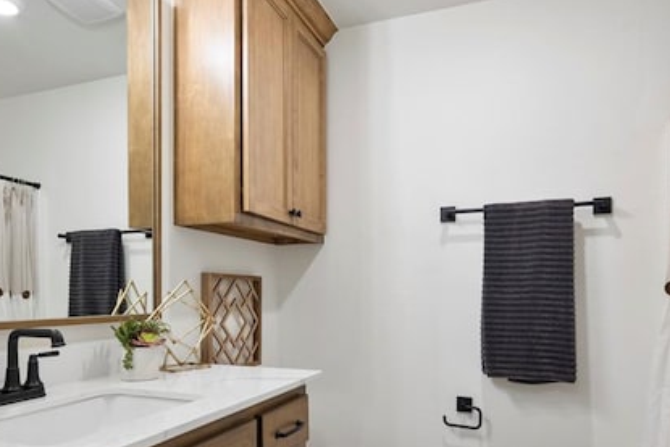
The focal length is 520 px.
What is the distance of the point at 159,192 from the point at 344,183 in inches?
39.4

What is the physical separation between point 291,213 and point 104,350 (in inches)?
34.9

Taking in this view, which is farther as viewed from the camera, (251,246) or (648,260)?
(251,246)

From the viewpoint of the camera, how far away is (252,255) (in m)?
2.39

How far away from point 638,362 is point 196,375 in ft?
5.50

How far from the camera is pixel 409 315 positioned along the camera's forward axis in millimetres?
2343

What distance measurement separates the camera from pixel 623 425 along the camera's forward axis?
1.98m

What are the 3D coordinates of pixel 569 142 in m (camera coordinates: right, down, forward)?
(0.98, -0.33, 2.17)

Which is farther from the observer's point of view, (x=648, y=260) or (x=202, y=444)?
(x=648, y=260)

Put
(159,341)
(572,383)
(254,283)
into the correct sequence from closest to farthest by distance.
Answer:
(159,341), (572,383), (254,283)

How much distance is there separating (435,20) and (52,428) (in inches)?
87.0

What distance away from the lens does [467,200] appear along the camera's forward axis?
7.55 ft

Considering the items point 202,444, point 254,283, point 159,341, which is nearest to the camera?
point 202,444

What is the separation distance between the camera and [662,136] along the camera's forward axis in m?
2.05

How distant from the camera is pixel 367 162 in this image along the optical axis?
2.51 meters

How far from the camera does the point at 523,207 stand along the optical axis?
6.95 ft

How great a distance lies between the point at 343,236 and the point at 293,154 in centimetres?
52

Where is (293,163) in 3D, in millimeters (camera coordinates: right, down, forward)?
(-175, -245, 2188)

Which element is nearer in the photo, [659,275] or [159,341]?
[159,341]

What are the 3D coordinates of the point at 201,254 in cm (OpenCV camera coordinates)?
(-52, 12, 201)

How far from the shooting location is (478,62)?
7.75 ft

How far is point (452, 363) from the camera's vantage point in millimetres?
2243

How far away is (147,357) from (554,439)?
163 centimetres
